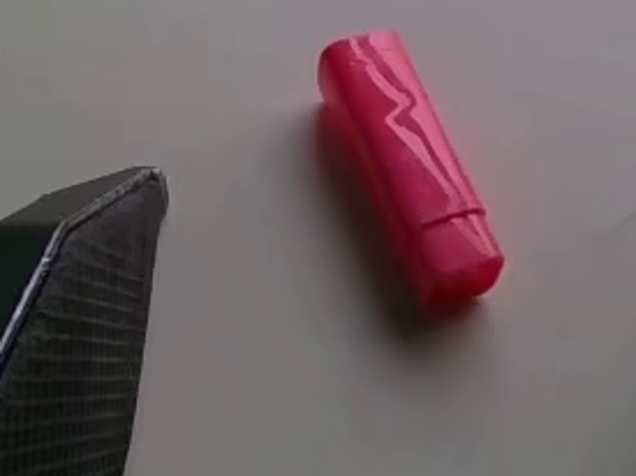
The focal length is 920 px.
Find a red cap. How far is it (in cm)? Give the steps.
Pixel: (408, 167)
Opposite edges: (340, 39), (472, 302)
Size in the image = √((472 − 340)² + (302 − 39)²) = 294 px
Real size ≈ 3.4 cm
Depth = focal length × real size ÷ size in the image = 920 × 3.4 ÷ 294 = 10.6 cm
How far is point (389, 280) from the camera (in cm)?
10.5
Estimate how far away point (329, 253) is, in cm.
10.6
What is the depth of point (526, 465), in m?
0.094
